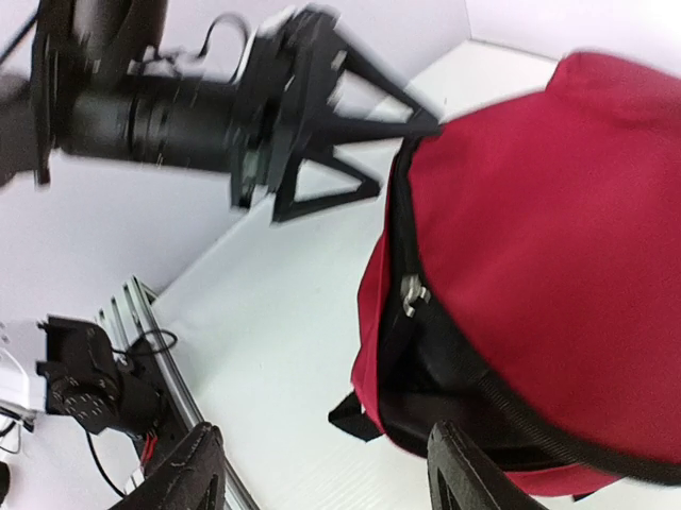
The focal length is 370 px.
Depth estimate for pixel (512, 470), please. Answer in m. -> 0.122 m.
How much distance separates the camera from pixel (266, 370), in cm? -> Roughly 34.7 cm from the viewpoint.
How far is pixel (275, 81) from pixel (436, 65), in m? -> Around 0.528 m, point to point.
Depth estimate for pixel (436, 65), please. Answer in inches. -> 22.0 in, roughly.
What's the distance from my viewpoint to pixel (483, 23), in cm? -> The camera is 57.4 cm from pixel (483, 23).
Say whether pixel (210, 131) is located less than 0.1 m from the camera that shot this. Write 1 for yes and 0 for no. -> 0
